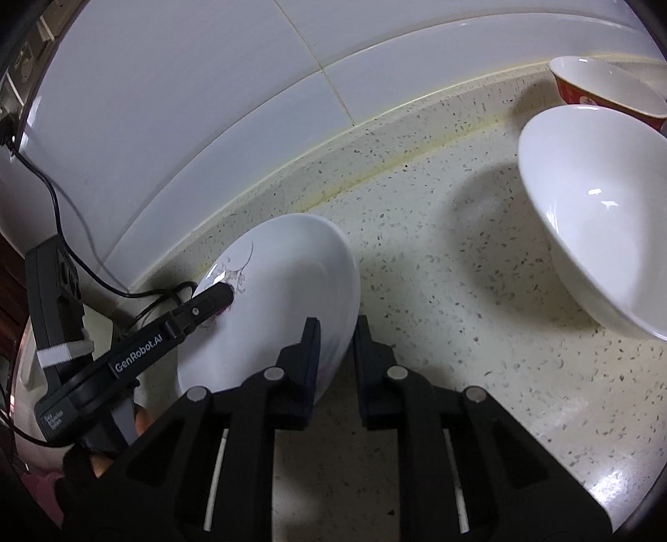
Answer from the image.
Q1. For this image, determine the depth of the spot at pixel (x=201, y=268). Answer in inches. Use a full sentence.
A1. Seen from the camera, the spot at pixel (x=201, y=268) lies at a depth of 9.6 in.

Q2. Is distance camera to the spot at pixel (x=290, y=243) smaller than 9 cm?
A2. no

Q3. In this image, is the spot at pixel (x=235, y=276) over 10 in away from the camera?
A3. no

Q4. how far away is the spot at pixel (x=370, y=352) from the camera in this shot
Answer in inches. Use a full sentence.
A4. The spot at pixel (x=370, y=352) lies at roughly 3.6 in from the camera.

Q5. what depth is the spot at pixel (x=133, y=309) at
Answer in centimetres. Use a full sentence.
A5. The distance between the lens and the spot at pixel (x=133, y=309) is 27.5 cm.

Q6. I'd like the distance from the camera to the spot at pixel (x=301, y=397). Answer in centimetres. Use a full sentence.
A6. The distance between the lens and the spot at pixel (x=301, y=397) is 7.1 cm.

